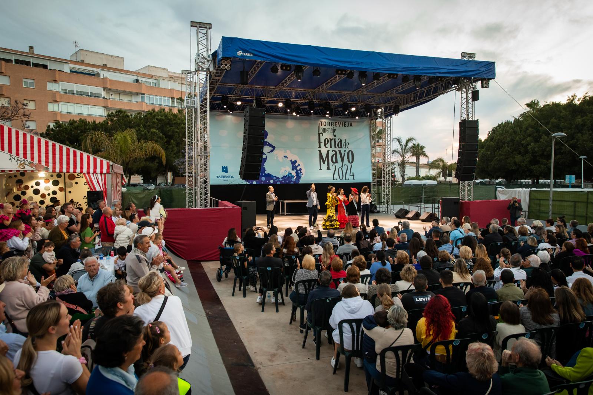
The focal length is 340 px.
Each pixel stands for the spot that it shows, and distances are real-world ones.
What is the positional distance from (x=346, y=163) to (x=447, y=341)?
16.2m

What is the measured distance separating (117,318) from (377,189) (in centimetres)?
2348

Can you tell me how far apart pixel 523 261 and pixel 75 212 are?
8786 mm

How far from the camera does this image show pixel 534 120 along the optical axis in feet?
100

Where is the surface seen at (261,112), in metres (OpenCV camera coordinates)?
(-1.11, -2.72, 11.09)

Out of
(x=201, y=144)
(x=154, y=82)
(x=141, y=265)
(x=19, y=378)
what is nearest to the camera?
(x=19, y=378)

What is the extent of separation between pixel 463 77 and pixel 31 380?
14119 millimetres

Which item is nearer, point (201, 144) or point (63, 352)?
point (63, 352)

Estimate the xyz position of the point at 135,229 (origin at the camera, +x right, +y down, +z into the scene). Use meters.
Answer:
(-3.02, 0.59, 6.45)

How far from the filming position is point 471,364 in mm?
2119

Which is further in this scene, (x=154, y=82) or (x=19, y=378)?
(x=154, y=82)

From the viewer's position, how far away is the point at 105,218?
643 centimetres

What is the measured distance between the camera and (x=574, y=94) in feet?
91.5

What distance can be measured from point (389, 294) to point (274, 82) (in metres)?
12.6

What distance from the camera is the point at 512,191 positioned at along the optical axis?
16594 millimetres

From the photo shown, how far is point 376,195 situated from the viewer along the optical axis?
22.1 metres

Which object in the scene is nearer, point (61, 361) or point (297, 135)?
point (61, 361)

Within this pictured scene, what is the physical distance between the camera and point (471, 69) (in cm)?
1223

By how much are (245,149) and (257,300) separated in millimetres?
6194

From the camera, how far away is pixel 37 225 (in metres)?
6.65

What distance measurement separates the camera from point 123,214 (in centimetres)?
764

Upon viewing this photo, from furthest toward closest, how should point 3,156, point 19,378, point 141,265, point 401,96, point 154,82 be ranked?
point 154,82, point 401,96, point 3,156, point 141,265, point 19,378

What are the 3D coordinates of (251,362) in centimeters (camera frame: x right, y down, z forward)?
(-51, 190, 395)
